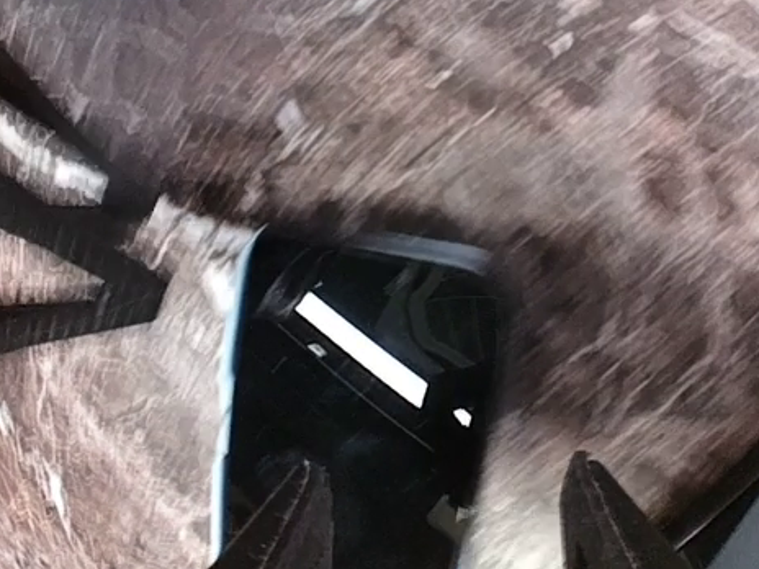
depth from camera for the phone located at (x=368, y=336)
approx. 150 millimetres
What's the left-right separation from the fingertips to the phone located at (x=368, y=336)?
22 millimetres to the left
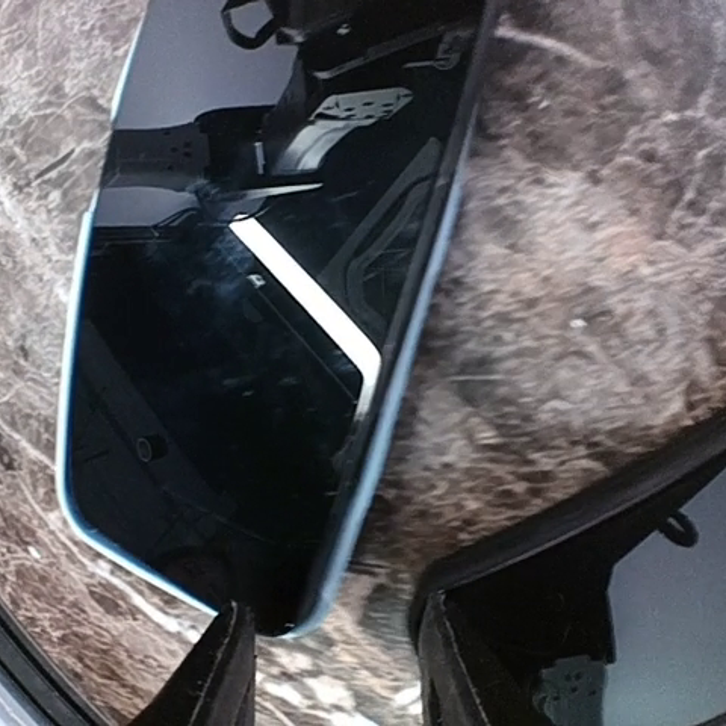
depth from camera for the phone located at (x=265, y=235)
approx. 97 millimetres
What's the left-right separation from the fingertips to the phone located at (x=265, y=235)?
14 millimetres to the left
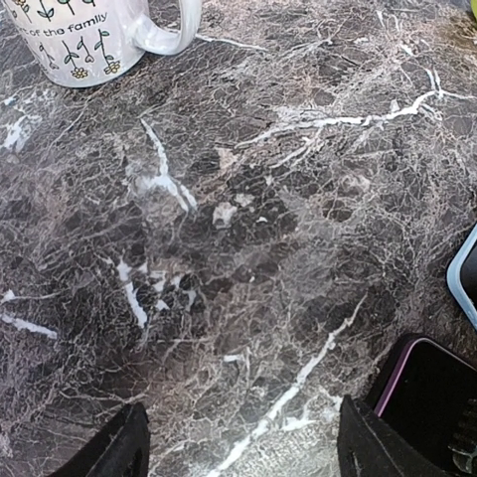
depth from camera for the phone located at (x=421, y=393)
approx. 169 millimetres
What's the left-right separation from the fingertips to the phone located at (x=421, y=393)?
108 millimetres to the right
